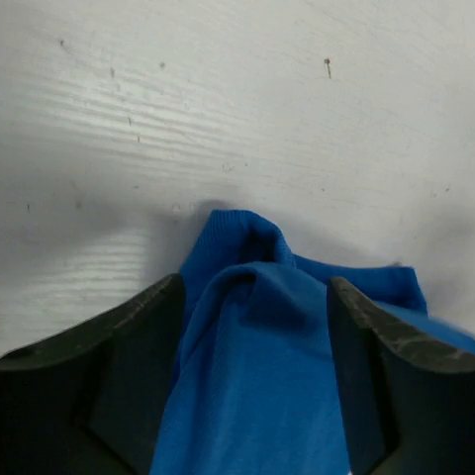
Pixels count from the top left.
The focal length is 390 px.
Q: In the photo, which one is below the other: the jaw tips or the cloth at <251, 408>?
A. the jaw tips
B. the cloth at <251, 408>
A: B
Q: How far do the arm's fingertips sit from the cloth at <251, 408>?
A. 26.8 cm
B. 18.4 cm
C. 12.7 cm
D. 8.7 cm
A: D
